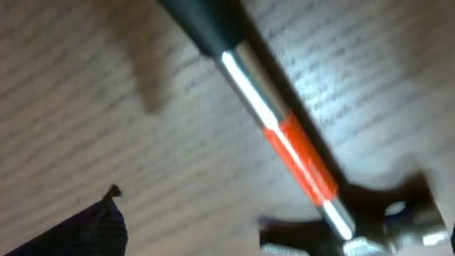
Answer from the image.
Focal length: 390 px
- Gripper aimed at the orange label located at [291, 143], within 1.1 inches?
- Yes.
